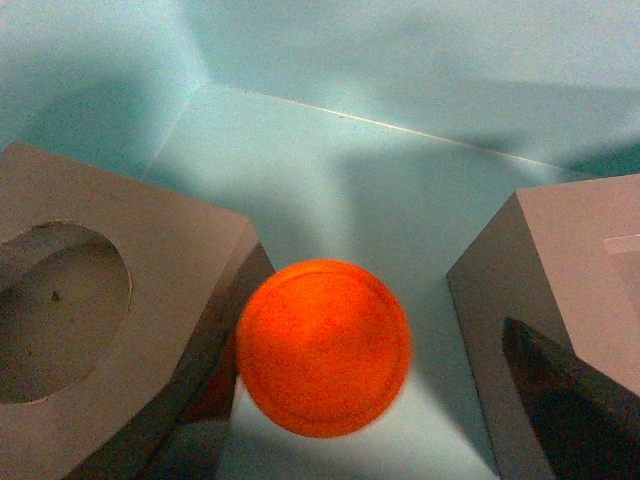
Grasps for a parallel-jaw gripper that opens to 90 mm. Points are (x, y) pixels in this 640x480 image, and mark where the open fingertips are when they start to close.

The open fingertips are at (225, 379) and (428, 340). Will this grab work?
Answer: Yes

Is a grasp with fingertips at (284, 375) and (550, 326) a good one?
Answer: No

